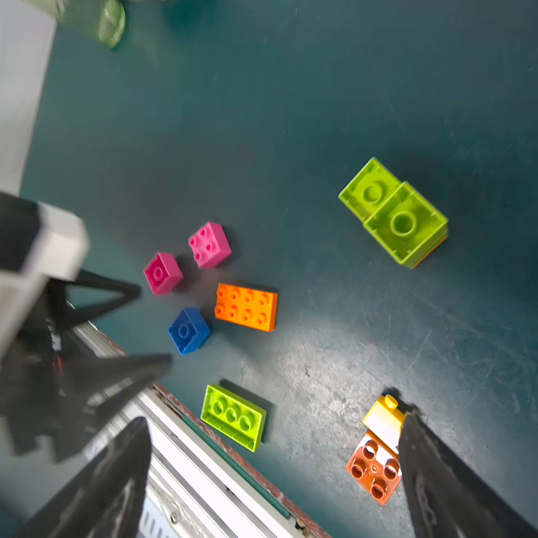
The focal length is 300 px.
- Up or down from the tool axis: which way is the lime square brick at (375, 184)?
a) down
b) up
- b
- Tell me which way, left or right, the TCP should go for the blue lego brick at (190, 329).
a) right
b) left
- b
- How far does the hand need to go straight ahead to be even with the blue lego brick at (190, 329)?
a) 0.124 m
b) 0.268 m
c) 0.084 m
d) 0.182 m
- d
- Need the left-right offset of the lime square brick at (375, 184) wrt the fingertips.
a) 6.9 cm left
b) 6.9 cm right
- b
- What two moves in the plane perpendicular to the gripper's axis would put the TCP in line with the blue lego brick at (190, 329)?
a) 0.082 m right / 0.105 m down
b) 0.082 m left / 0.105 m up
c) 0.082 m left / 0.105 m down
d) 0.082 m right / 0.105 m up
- c
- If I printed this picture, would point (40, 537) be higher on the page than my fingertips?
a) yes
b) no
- b
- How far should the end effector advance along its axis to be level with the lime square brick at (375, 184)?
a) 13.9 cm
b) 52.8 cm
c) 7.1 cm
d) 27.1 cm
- a
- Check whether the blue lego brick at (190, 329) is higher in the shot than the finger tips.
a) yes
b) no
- a
